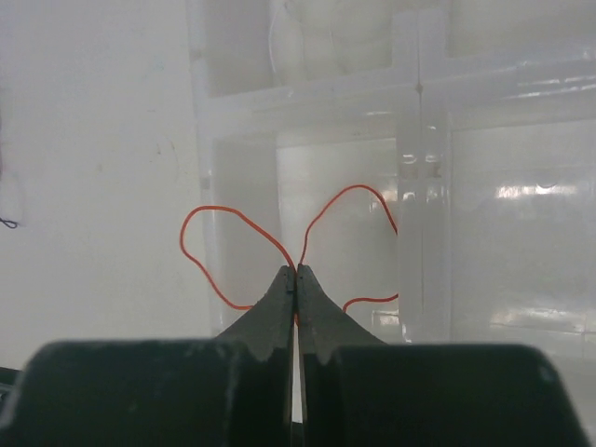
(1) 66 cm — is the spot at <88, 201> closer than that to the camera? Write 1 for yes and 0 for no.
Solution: 1
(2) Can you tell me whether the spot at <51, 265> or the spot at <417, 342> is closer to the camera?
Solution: the spot at <417, 342>
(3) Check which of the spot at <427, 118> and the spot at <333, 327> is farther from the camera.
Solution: The more distant is the spot at <427, 118>.
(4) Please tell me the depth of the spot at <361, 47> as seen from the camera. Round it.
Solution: The camera is 23 cm from the spot at <361, 47>.
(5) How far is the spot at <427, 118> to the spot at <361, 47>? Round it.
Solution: Around 11 cm.
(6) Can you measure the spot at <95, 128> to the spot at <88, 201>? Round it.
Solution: The distance is about 7 cm.
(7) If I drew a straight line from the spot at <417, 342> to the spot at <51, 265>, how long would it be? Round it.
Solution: That's roughly 40 cm.
